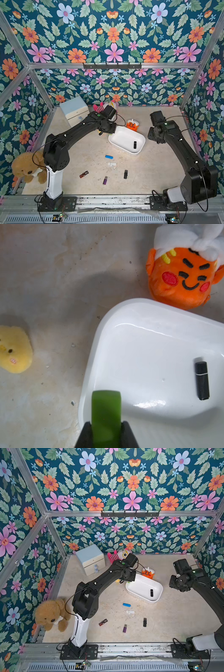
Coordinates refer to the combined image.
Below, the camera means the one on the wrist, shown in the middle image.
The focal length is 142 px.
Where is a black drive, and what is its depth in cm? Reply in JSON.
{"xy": [202, 380], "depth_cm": 22.0}
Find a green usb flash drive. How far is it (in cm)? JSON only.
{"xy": [106, 409], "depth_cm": 7.8}
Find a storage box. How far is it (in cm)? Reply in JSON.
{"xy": [142, 356], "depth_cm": 21.5}
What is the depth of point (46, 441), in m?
0.206
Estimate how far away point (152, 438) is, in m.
0.206
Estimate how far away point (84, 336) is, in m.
0.205
